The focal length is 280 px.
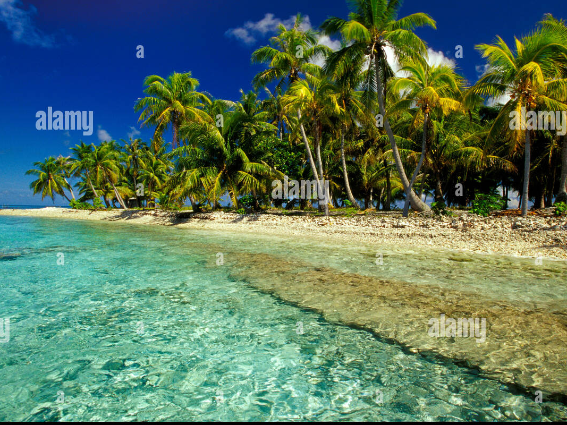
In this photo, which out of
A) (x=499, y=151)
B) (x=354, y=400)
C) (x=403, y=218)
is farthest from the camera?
(x=499, y=151)

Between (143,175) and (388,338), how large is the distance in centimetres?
4302

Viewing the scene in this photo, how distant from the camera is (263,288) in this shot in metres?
7.00

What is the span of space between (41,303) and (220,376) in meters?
4.86

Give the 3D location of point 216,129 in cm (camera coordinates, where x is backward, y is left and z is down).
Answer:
(-2367, 545, -680)

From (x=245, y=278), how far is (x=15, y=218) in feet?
165

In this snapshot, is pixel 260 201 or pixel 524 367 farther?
pixel 260 201

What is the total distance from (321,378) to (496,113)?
29751 millimetres

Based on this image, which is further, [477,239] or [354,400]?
[477,239]

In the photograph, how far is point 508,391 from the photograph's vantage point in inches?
112

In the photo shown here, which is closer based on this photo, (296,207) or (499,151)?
(499,151)

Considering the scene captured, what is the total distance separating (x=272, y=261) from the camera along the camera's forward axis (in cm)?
1031

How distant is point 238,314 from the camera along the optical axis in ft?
17.5

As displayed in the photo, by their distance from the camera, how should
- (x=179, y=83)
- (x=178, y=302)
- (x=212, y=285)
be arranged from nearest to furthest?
1. (x=178, y=302)
2. (x=212, y=285)
3. (x=179, y=83)

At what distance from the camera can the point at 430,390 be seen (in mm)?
2922

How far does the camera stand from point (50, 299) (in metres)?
6.20

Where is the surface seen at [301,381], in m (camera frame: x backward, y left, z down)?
(-3.25, -0.22, 1.95)

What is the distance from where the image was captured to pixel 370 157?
2443 centimetres

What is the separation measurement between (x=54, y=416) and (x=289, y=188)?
76.7 feet

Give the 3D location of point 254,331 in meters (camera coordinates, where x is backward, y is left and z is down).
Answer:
(-4.57, 0.46, 1.92)

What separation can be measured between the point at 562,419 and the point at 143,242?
1648 cm

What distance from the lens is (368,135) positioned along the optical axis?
25511mm

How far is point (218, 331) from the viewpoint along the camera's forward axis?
4.58 metres
